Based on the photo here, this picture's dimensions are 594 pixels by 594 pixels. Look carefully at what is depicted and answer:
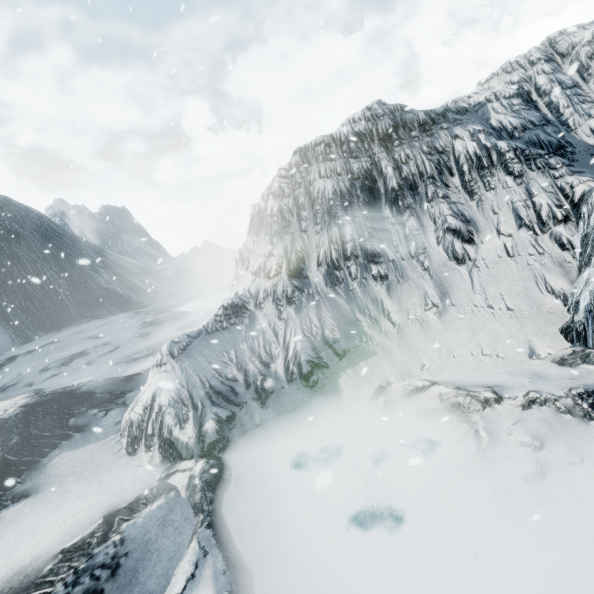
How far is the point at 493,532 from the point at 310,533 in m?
1.55

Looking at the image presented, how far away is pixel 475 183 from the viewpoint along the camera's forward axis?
6.88 m

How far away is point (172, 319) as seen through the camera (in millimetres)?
14715

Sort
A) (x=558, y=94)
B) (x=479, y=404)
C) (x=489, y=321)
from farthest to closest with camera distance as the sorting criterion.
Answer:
1. (x=558, y=94)
2. (x=489, y=321)
3. (x=479, y=404)

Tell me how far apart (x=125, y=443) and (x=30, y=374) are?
857cm

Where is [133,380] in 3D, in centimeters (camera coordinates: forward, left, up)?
(726, 367, -187)

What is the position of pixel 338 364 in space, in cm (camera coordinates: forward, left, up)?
(532, -69, -111)

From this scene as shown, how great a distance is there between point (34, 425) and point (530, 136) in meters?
11.7

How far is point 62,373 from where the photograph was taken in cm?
1011

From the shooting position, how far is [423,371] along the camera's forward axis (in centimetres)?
479

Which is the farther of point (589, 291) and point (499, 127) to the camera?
point (499, 127)

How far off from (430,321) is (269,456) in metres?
3.45

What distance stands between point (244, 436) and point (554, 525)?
3.36m

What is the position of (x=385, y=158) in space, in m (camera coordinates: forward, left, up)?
(7.75, -2.17, 3.40)

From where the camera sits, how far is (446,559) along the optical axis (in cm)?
257

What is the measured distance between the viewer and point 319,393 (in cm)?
498

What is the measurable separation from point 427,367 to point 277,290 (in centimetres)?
323

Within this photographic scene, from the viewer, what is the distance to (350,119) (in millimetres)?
8524

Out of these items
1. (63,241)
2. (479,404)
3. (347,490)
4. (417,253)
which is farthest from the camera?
(63,241)

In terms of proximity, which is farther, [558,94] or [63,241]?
[63,241]

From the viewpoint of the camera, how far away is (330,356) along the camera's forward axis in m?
5.42

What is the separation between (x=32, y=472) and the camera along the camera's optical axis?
4.79 metres
